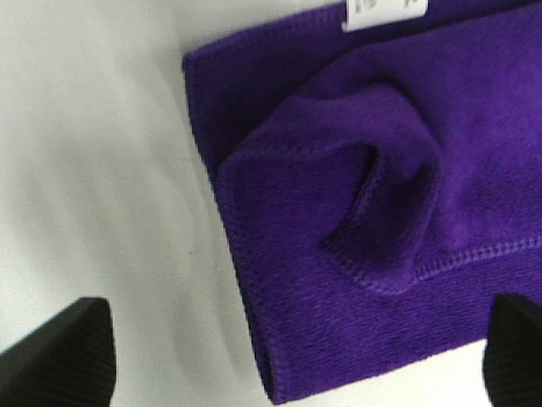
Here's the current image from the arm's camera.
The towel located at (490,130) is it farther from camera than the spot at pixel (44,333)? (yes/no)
Yes.
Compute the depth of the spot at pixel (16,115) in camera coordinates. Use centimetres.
18 centimetres.
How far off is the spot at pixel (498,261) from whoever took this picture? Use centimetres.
20 centimetres.
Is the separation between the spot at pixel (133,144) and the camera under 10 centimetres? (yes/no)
No.
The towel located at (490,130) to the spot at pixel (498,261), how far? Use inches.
2 inches.
